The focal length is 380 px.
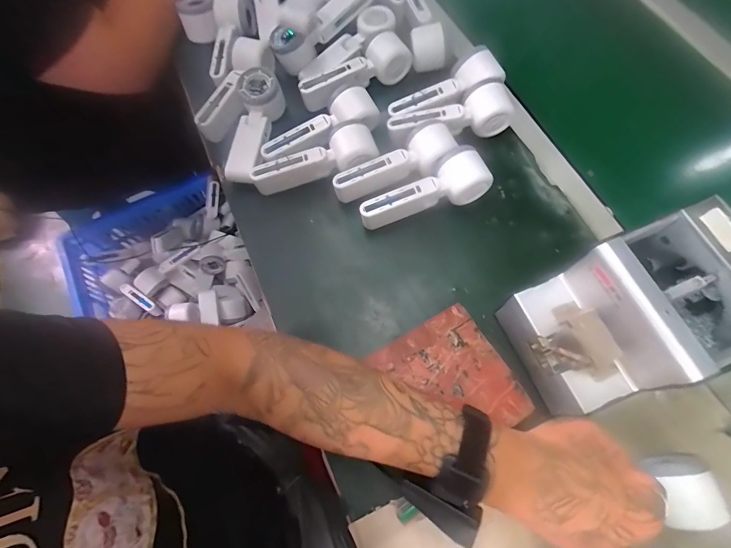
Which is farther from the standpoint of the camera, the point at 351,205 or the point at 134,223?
the point at 134,223

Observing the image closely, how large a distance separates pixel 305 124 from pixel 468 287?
29.5 cm

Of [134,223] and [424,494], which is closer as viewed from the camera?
[424,494]

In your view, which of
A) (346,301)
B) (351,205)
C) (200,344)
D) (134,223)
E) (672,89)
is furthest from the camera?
(672,89)

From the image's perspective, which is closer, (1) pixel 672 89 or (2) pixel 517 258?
(2) pixel 517 258

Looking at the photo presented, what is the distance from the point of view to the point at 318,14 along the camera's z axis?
0.537 meters

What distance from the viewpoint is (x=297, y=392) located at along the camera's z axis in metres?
0.294

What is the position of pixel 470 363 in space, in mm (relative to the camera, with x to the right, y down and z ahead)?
(108, 92, 390)

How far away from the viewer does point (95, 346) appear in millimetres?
255

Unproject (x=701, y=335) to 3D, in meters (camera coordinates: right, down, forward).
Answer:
(0.303, 0.056, 0.342)

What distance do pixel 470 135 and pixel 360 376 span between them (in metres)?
0.374

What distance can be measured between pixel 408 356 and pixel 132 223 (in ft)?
2.593

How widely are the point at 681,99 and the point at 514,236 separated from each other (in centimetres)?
98.4

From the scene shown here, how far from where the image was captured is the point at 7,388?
0.717ft

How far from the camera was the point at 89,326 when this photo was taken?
0.860ft

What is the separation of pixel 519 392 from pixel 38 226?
151.5cm

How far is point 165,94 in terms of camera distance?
0.496 metres

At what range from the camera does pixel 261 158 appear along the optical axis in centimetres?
48.7

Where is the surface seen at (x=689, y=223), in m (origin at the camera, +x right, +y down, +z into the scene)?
(0.276, -0.043, 0.323)

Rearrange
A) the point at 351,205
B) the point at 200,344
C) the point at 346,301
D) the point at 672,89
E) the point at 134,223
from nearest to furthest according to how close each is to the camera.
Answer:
1. the point at 200,344
2. the point at 346,301
3. the point at 351,205
4. the point at 134,223
5. the point at 672,89

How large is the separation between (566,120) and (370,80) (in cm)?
85.3

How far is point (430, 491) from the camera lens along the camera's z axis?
304mm

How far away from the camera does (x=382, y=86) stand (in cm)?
55.7
